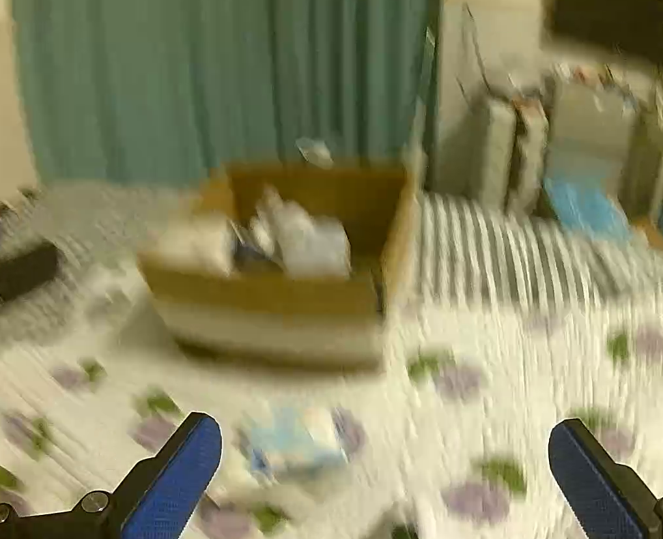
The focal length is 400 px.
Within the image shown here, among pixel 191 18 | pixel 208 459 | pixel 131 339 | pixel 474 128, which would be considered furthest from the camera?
pixel 474 128

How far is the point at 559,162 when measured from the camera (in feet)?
4.879

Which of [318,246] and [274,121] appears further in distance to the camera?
[274,121]

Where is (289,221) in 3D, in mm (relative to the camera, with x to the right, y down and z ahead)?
(-45, -51, 421)

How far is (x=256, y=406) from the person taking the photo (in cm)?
31.6

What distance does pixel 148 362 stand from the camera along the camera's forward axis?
363 mm

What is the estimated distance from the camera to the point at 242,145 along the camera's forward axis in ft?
6.092

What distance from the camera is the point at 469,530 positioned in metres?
0.210

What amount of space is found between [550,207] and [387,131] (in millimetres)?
1031

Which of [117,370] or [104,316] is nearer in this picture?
[117,370]

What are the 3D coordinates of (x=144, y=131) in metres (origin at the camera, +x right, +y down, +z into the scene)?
(-0.653, -0.478, 1.227)

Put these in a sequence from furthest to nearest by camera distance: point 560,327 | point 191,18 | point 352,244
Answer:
point 191,18 > point 352,244 > point 560,327

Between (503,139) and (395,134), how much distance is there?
0.708m

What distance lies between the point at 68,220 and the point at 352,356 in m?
0.564

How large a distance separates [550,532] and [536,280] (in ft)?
0.908

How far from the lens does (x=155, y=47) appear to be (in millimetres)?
1164

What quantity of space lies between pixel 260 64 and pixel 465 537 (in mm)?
2105

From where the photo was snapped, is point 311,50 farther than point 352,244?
Yes

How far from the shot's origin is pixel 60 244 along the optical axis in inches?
19.22

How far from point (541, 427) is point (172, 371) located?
328 mm

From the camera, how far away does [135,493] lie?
0.067 meters

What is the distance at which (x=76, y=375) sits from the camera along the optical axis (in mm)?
359

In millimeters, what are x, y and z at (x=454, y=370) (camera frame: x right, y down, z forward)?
(105, 86, 326)
